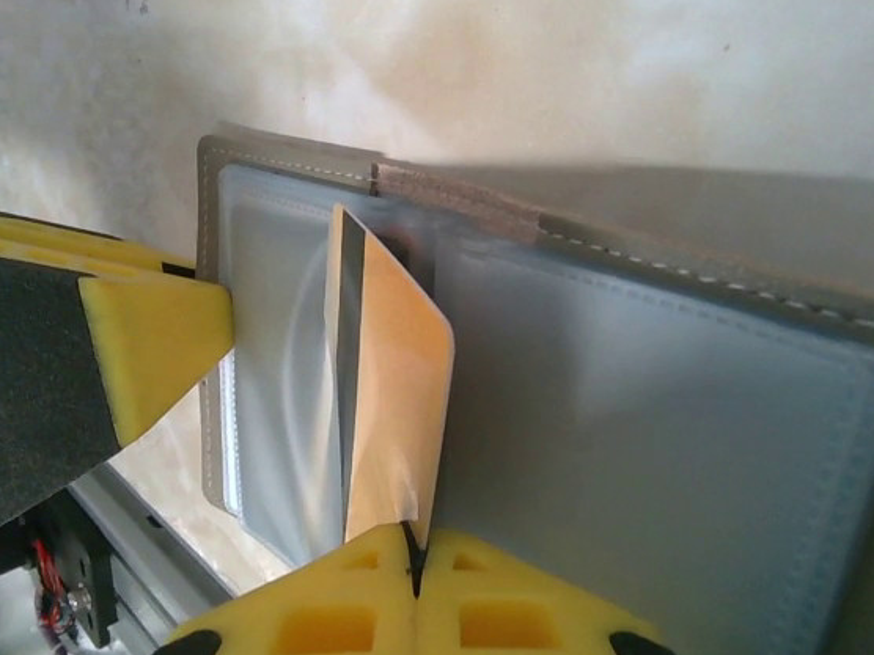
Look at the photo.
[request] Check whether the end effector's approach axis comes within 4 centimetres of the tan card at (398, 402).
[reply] Yes
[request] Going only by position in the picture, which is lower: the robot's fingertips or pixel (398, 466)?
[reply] The robot's fingertips
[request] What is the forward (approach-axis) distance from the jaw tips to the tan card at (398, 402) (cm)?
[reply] 2.1 centimetres
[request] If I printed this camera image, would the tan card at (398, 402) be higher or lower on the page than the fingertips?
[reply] Higher
